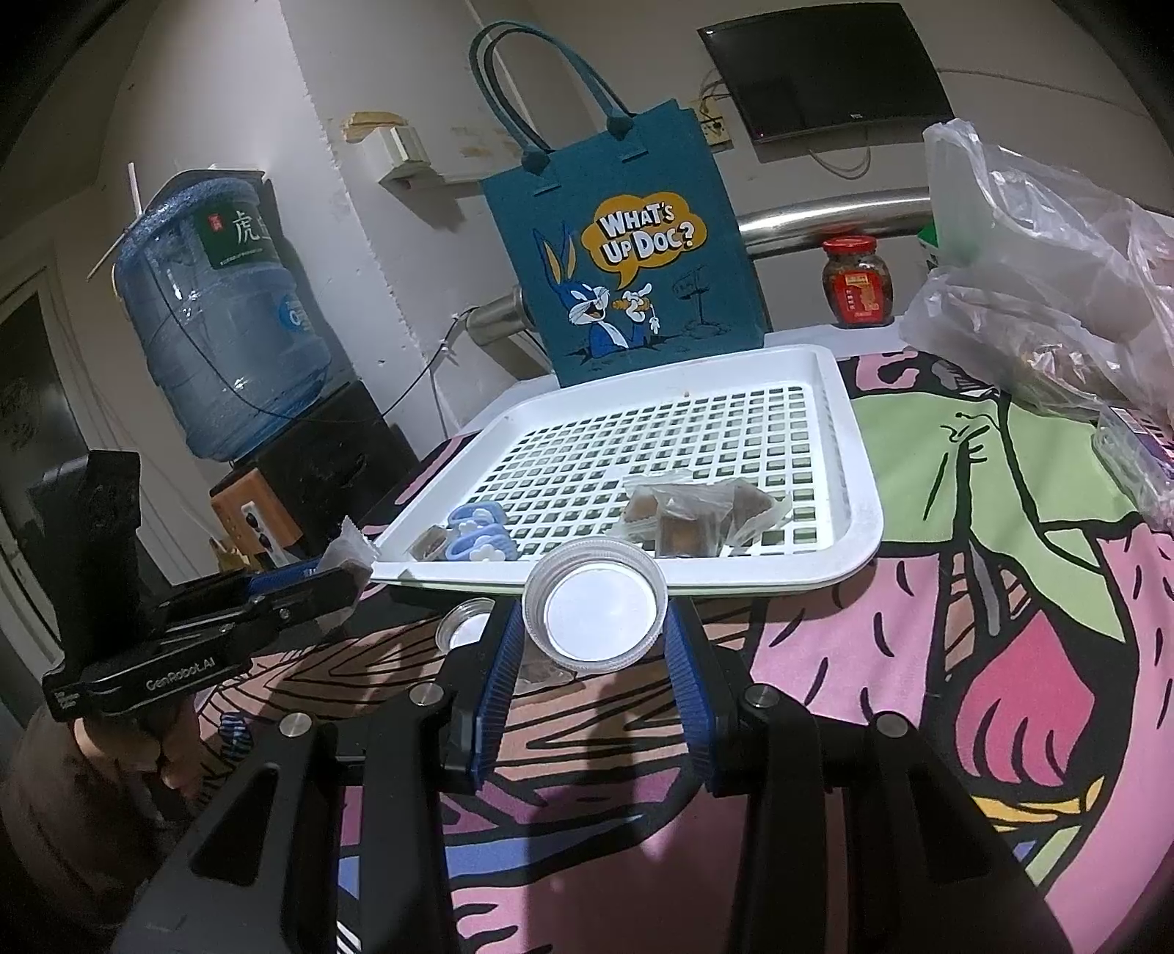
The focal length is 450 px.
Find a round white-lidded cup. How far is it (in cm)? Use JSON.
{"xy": [596, 594], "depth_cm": 12.9}
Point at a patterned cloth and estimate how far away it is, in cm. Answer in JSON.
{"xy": [613, 829], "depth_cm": 12.6}
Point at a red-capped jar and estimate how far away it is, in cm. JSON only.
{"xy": [858, 282], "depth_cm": 38.7}
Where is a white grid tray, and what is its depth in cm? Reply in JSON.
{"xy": [768, 419], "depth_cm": 29.9}
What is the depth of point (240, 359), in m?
0.412
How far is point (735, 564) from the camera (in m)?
0.166
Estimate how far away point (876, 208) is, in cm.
37.7
